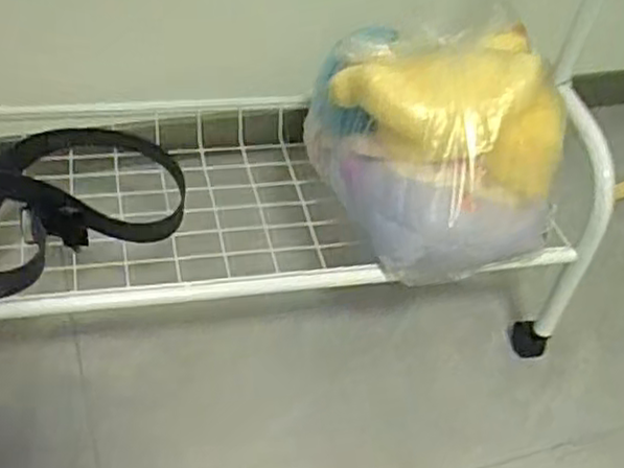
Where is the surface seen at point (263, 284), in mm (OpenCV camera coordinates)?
(-45, 48, 711)

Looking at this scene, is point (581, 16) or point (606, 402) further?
point (606, 402)

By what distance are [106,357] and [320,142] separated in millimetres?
344

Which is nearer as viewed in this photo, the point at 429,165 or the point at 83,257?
the point at 429,165

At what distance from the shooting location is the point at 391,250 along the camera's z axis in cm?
70.0

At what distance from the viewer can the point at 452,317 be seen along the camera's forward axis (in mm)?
943

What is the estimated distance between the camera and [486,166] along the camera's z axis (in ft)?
2.287

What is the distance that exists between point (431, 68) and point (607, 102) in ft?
2.800

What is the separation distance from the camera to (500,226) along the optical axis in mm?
692

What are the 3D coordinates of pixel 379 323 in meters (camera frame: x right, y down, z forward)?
(0.082, 0.107, 0.909)

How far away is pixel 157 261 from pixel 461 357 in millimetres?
382

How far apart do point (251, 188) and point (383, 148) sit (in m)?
0.205

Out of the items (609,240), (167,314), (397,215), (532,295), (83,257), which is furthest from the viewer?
(609,240)

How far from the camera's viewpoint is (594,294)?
1019mm

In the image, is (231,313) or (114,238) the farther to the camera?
(231,313)

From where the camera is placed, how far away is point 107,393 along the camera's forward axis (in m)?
0.840

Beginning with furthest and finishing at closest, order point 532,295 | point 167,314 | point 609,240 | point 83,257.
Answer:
point 609,240
point 532,295
point 167,314
point 83,257

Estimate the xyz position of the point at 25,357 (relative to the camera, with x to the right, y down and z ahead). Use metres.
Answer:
(-0.320, 0.138, 0.837)

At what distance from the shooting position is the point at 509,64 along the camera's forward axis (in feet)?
2.322

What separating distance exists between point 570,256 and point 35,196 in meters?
0.553

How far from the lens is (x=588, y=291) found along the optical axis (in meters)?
1.015

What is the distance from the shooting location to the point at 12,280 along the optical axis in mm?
658

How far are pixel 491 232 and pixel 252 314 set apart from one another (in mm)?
317
